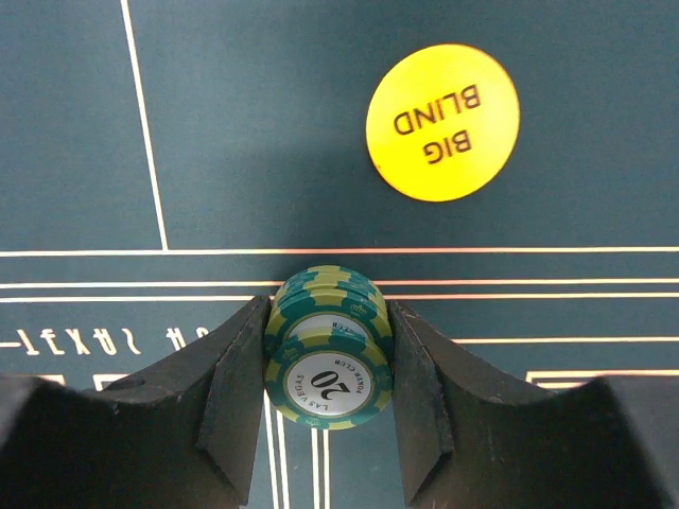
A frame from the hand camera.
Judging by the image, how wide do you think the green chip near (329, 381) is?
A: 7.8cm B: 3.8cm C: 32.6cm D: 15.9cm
B
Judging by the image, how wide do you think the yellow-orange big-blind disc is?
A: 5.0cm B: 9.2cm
A
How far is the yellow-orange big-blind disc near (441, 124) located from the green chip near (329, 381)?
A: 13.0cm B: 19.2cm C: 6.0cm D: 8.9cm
D
